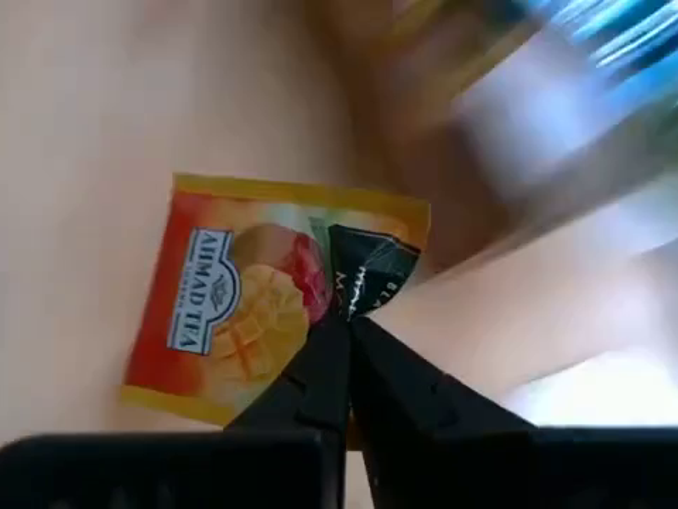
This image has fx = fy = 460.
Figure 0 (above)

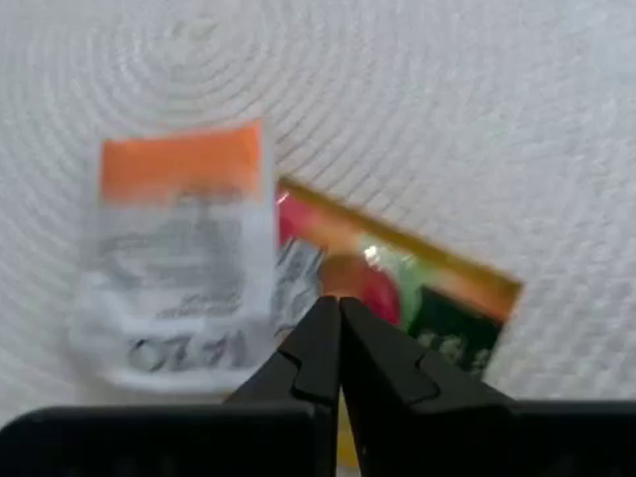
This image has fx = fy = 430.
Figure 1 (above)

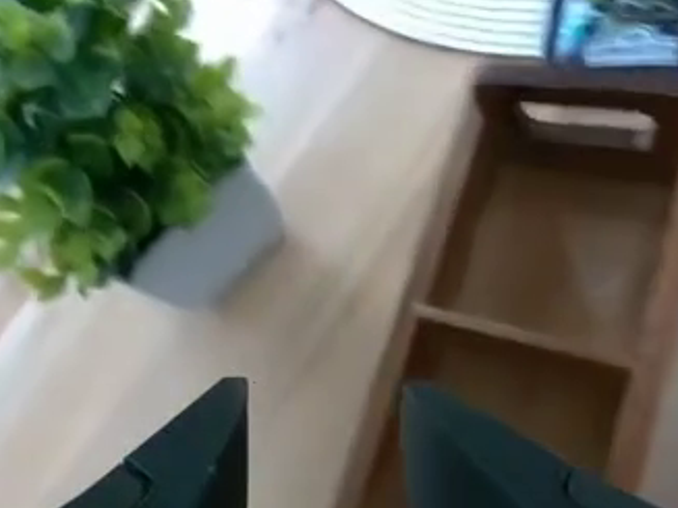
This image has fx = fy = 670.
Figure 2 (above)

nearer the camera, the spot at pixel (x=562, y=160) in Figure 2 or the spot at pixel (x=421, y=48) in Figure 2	spot at pixel (x=562, y=160) in Figure 2
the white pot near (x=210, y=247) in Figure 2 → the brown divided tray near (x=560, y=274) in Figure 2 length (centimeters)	13.2
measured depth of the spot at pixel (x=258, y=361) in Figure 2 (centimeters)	28.6
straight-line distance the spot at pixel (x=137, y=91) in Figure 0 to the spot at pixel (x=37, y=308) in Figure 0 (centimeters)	10.3
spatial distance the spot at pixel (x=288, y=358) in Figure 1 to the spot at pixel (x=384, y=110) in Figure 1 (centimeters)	10.2
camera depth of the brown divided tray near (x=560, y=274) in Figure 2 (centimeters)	25.5
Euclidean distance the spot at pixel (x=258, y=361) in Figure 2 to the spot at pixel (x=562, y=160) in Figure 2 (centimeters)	14.6
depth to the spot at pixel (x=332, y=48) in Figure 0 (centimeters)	27.7
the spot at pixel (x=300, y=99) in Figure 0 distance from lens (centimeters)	24.7
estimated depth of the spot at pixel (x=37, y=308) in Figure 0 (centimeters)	13.5
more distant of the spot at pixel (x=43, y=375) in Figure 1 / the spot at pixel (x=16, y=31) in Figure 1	spot at pixel (x=16, y=31) in Figure 1
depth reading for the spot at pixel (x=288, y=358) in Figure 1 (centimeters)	7.1
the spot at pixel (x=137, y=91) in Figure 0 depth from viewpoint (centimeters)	19.0
